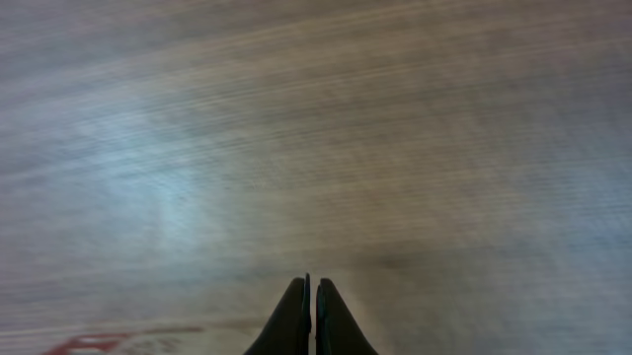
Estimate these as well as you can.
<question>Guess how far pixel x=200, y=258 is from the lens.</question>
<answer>13.1 cm</answer>
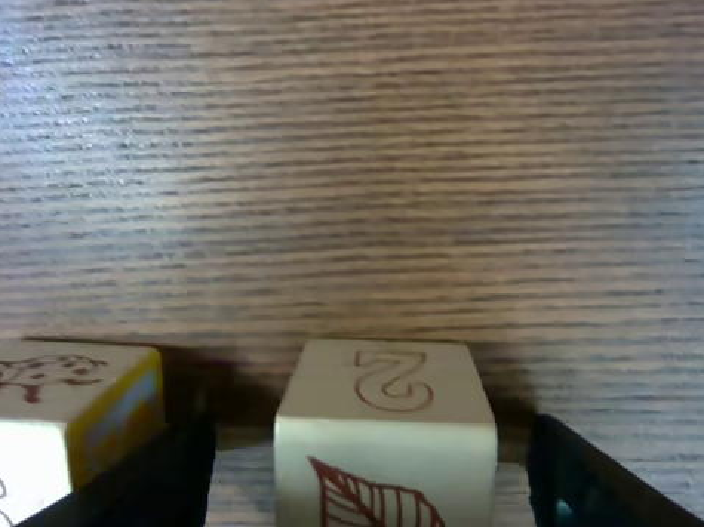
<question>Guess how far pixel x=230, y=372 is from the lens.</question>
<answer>9.8 cm</answer>
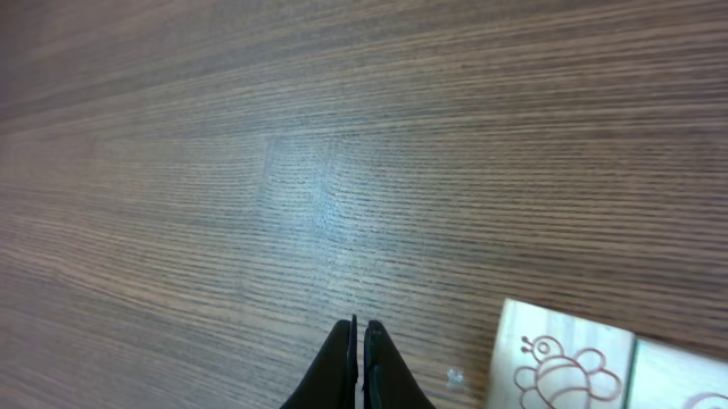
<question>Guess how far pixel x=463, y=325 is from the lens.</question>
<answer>13.1 cm</answer>
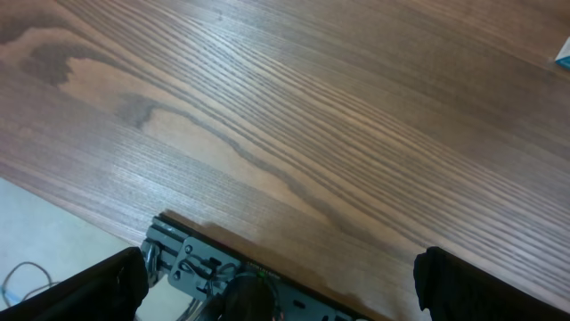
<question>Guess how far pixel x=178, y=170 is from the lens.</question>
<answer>36.4 cm</answer>
